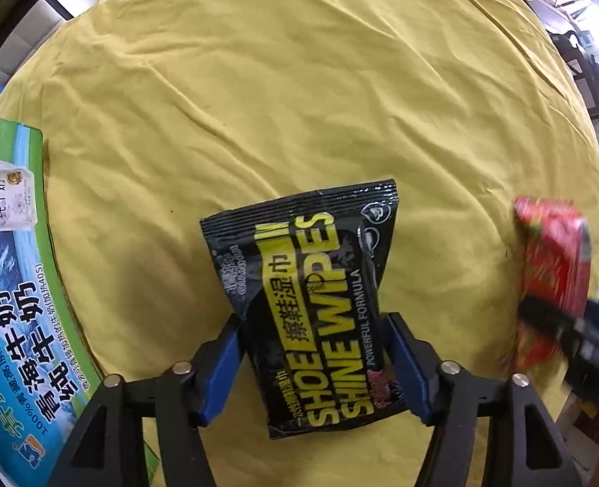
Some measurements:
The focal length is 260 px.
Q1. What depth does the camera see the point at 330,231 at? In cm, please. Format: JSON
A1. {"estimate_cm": 9.1}

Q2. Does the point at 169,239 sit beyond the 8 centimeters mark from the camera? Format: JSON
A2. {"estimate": true}

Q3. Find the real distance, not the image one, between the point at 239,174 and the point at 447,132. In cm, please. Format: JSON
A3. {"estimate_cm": 12.1}

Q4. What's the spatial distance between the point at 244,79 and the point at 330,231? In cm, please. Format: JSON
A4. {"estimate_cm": 10.1}

